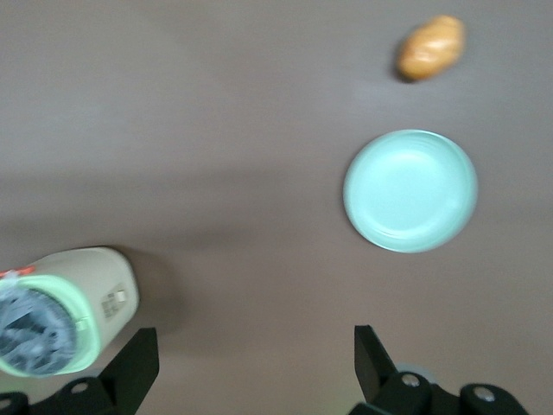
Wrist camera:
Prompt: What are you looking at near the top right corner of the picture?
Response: It is a brownish-yellow, oval object that looks like a potato.

Prompt: depth of the point at (255,387)
Tell me briefly.
Response: Depth: 67.1 centimetres.

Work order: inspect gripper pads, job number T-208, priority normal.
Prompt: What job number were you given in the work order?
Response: T-208

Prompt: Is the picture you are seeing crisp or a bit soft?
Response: The picture is a bit soft, with fine details blurred.

Prompt: Work out how far the point at (60,311) is from the camera's viewpoint. Answer in a sentence.
Response: The camera is 45.9 centimetres from the point at (60,311).

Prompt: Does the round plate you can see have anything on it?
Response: No, it's empty.

